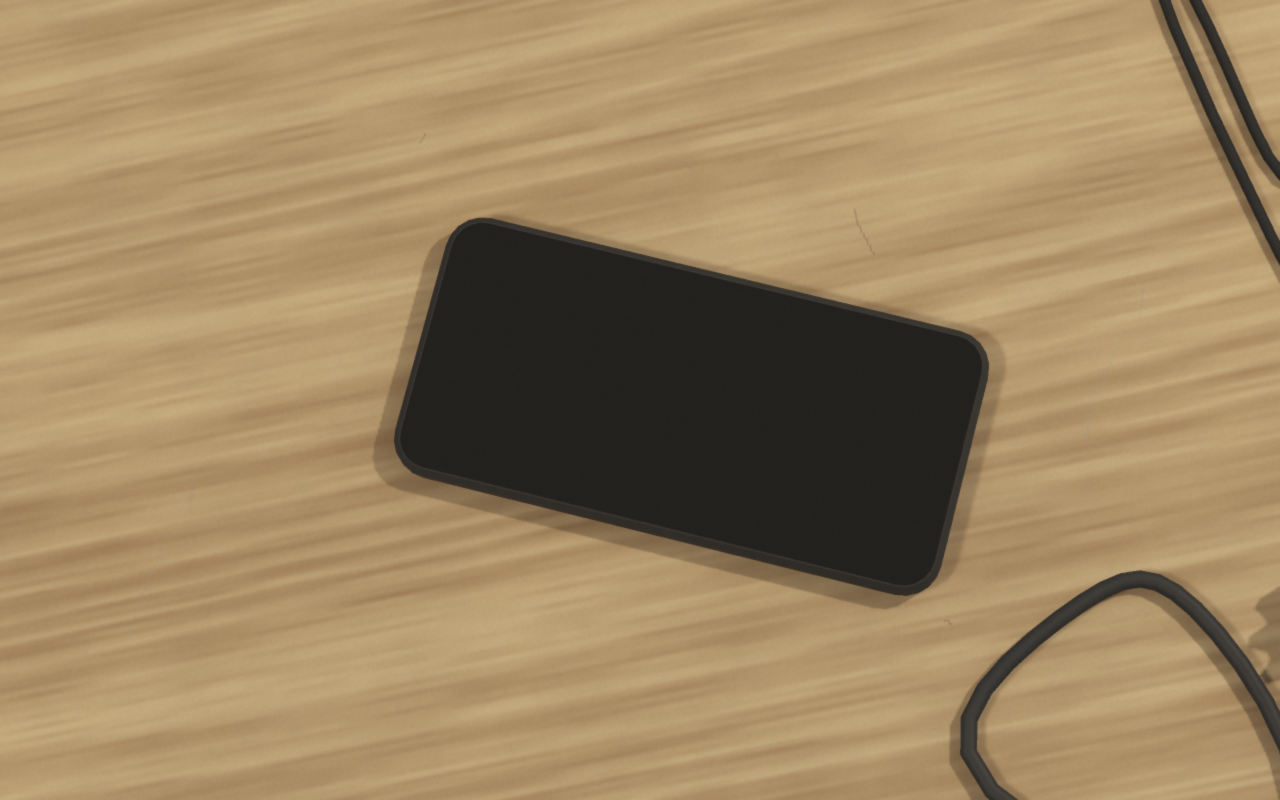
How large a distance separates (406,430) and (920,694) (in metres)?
0.161

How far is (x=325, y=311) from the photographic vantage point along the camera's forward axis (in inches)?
42.54

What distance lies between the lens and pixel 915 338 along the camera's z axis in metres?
1.060

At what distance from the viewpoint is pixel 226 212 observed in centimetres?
108.8

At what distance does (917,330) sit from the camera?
1060 mm

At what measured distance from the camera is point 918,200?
3.529ft

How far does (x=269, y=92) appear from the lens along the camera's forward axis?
109.4 cm

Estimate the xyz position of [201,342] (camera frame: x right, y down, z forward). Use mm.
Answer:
(-124, -16, 1081)

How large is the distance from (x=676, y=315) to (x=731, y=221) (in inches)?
1.32

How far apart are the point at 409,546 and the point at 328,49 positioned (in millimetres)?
147

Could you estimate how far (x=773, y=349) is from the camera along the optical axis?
106.2 centimetres

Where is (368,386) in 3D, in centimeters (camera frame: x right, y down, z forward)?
(-7.7, -0.4, 107.6)

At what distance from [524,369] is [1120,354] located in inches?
6.55

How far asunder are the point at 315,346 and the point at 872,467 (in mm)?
162

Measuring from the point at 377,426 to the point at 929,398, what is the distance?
0.510 feet

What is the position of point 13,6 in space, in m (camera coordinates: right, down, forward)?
(-0.181, -0.114, 1.104)

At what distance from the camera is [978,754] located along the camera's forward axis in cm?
104.1

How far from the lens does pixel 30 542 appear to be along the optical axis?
1073 mm
